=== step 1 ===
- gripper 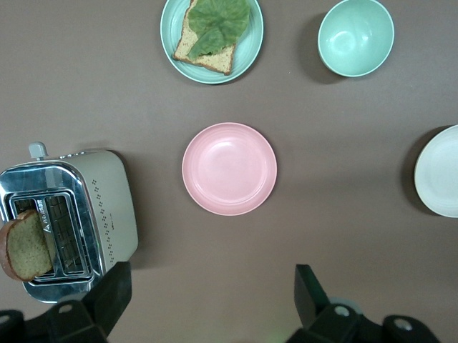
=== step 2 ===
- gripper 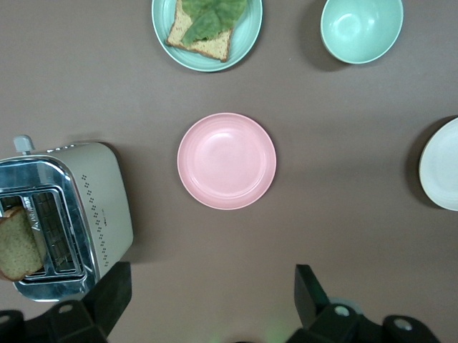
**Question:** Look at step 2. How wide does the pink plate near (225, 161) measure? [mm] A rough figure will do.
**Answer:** Approx. 202 mm

